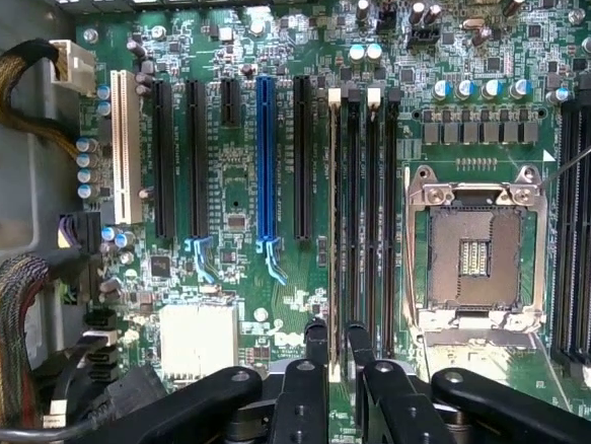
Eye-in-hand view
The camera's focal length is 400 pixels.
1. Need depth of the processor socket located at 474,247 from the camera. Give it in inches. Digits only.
8.7
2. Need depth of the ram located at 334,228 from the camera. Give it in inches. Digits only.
8.9
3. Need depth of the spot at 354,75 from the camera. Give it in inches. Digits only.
8.8
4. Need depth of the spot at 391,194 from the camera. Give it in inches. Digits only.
8.7
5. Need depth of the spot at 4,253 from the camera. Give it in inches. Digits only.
7.9
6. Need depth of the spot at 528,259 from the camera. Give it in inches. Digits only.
8.6
